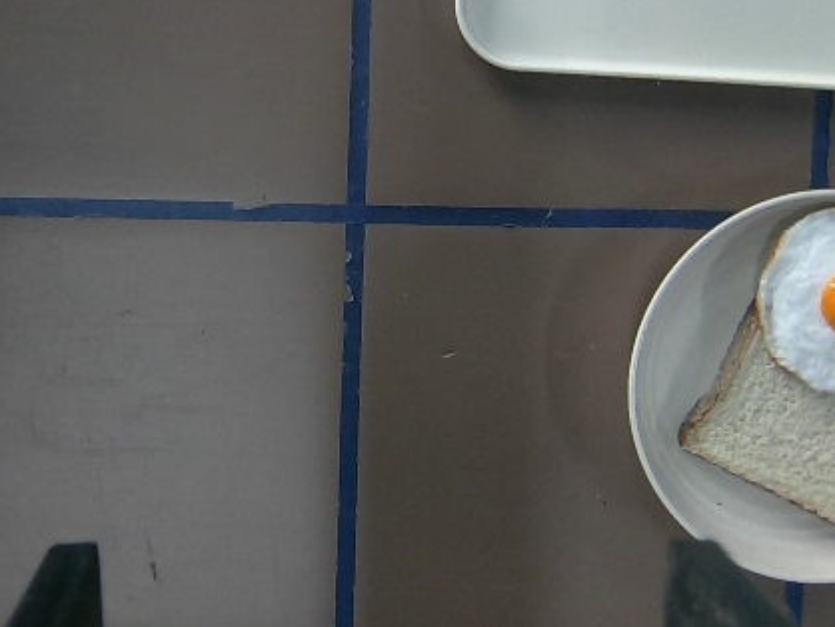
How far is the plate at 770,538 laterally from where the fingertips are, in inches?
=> right: 8.9 in
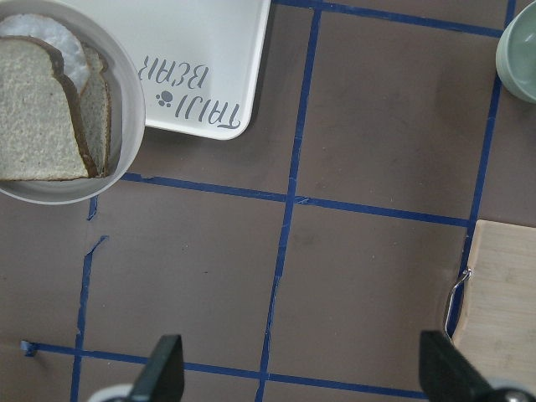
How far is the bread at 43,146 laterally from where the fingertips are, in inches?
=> left: 8.3 in
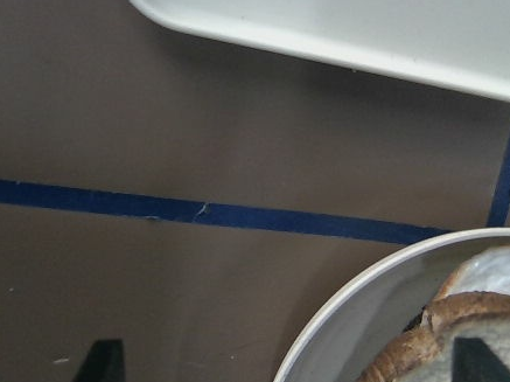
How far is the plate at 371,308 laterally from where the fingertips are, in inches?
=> right: 1.9 in
